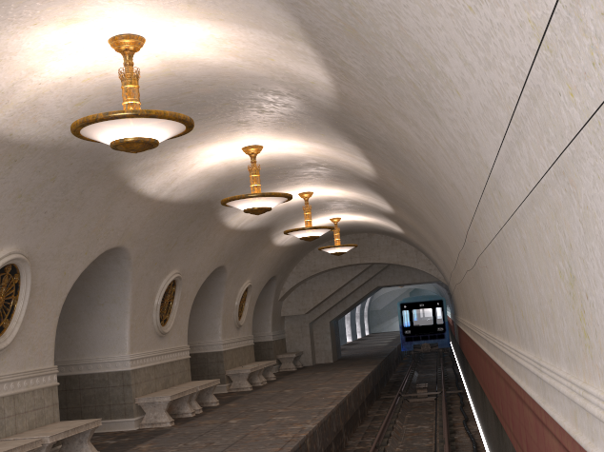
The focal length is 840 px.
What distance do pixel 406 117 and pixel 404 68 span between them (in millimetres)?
1475

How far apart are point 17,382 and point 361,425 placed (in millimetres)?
10741

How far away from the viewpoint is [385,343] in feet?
131

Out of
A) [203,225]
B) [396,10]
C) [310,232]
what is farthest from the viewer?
[310,232]

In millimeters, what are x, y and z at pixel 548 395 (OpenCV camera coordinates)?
(1259, 867, 4274)

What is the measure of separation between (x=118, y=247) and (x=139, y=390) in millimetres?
2863

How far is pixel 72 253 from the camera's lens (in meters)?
11.1

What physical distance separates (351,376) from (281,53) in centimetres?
1520

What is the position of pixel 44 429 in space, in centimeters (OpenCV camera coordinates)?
(-311, 246, 1014)

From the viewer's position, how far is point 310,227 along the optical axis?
16.1m

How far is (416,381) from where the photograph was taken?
31.3 m

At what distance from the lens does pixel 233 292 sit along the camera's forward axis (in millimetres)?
20354

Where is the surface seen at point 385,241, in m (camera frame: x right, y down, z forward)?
(2.55, 0.47, 25.84)

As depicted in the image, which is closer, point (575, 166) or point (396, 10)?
point (575, 166)

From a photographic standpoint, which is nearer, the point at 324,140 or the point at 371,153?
the point at 371,153

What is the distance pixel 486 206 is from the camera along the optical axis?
5208 millimetres

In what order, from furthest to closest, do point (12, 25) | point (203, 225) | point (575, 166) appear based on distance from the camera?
point (203, 225)
point (12, 25)
point (575, 166)

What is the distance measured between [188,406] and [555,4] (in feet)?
45.7

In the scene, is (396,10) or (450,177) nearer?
(396,10)

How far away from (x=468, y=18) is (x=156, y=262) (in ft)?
39.1

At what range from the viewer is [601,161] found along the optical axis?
207cm

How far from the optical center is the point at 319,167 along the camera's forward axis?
44.3 feet

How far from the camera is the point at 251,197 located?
11.3 meters
